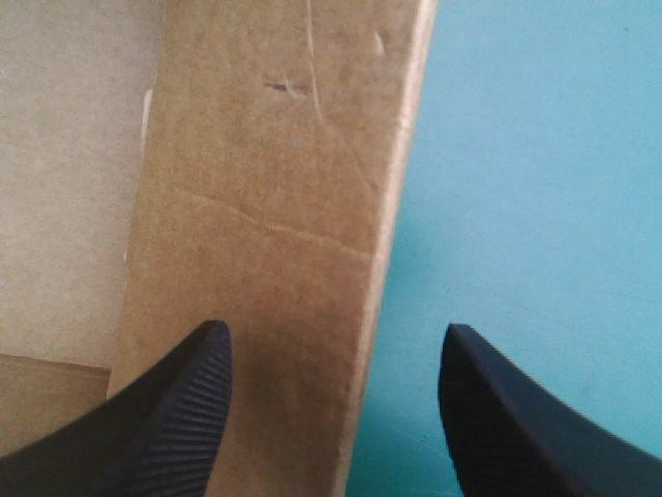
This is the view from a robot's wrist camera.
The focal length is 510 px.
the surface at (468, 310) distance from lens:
0.214 meters
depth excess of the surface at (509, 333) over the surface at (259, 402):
0.088 meters
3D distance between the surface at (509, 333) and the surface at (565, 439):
0.147 meters
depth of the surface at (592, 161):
0.207 meters
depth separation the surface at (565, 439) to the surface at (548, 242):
0.136 meters
